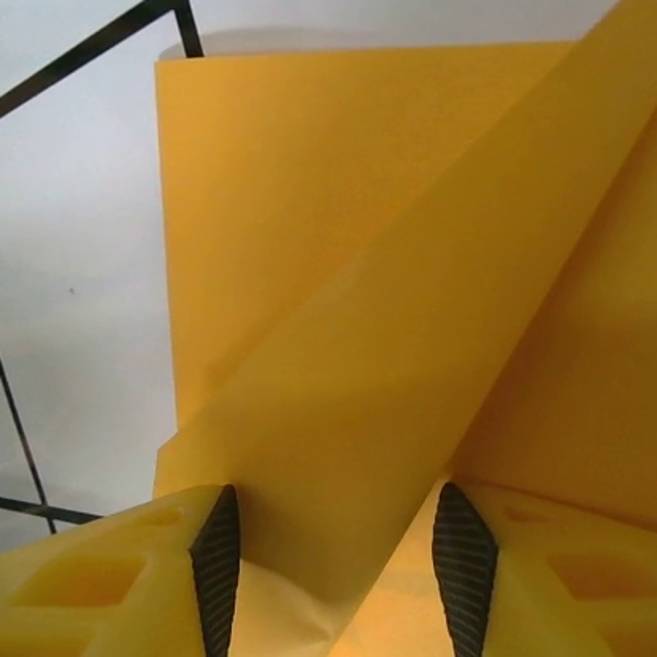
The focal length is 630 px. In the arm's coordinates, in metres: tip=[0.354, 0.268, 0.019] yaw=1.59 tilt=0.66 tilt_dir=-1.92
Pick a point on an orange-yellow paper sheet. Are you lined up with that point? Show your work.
Orange-yellow paper sheet: at (378, 211)
Going straight down, the gripper lands at: (343, 514)
Gap right in the picture: about 0.002 m
Gap up in the picture: about 0.044 m
Picture right, in the arm's axes = (cos(yaw), sin(yaw)) = (cos(1.59), sin(1.59)) = (-0.019, 1.000)
Picture up, in the arm's axes = (-sin(yaw), cos(yaw)) = (-1.000, -0.019)
Move = gap right * picture right + gap up * picture up = 0.002 * (-0.019, 1.000) + 0.044 * (-1.000, -0.019) = (-0.044, 0.001) m
New position = tip + move = (0.354, 0.268) + (-0.044, 0.001) = (0.310, 0.269) m
Length of the move = sqrt((-0.044)^2 + 0.001^2) = 0.044 m
Lined up (within 0.02 m)? 0.044 >= 0.02, so no
